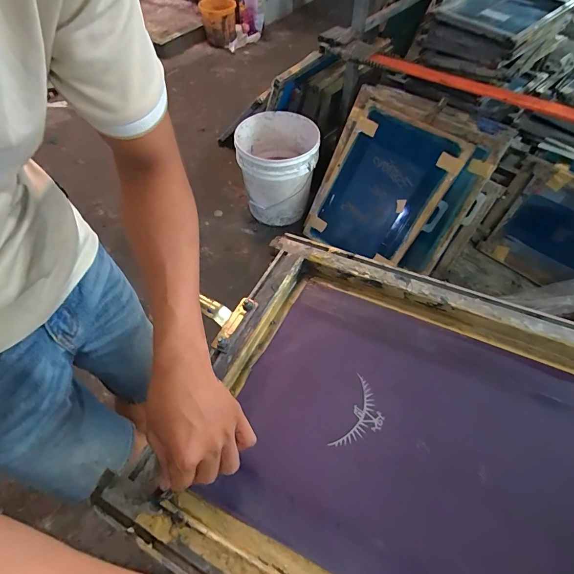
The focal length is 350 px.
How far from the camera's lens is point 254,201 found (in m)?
1.431

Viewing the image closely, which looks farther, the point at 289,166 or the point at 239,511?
the point at 289,166

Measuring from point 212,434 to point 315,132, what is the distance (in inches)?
51.66

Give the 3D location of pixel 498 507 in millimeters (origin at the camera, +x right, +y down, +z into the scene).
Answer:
(214, 223, 351)

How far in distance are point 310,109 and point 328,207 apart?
0.461 metres

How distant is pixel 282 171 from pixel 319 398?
3.405ft

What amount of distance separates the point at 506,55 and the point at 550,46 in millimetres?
362

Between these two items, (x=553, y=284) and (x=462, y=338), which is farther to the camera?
(x=553, y=284)

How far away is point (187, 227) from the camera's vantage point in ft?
1.204

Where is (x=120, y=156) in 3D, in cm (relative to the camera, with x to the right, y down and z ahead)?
(-17.2, -13.5, 36.0)

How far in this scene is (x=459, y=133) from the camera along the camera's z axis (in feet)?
3.785

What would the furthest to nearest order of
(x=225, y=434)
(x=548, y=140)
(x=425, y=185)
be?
(x=548, y=140), (x=425, y=185), (x=225, y=434)

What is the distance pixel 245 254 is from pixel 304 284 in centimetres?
102.0

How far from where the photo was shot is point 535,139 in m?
1.438

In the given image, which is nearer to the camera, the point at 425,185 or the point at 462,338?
the point at 462,338

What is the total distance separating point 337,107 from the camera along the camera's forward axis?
1.604 metres

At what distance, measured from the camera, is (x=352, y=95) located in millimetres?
1561

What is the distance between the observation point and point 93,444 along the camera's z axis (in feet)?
1.822

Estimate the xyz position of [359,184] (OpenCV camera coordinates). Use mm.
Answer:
(278, -395, 1337)

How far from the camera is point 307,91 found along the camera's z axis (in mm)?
1497

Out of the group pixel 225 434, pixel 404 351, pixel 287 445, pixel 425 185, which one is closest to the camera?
pixel 225 434

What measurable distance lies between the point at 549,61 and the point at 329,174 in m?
1.341

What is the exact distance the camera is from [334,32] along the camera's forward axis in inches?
53.12
